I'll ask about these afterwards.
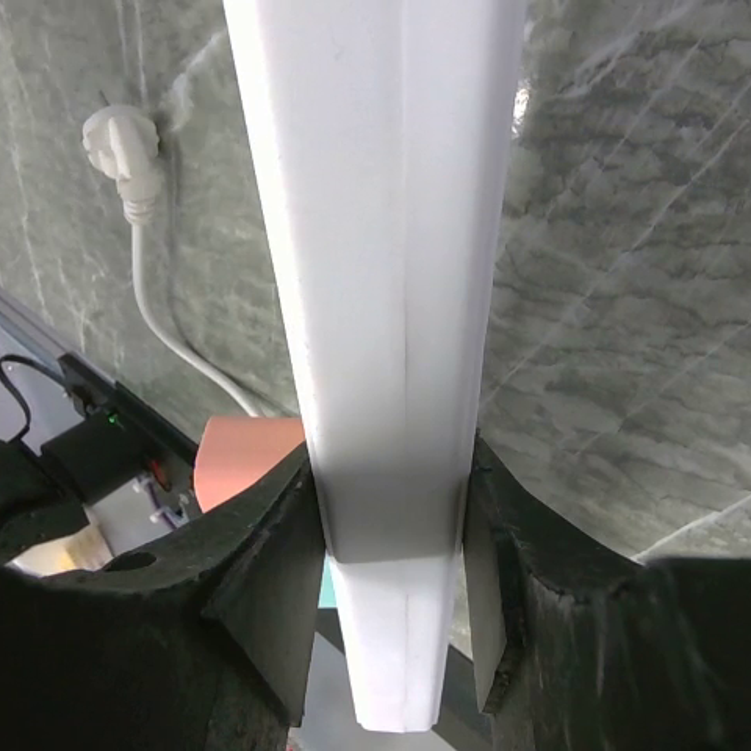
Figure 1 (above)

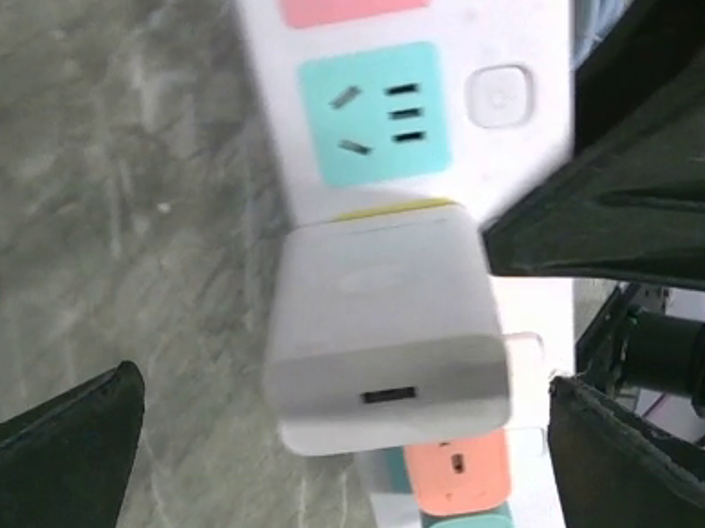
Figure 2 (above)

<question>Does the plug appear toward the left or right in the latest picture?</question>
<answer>Right.</answer>
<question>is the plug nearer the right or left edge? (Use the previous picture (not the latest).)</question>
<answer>Left.</answer>
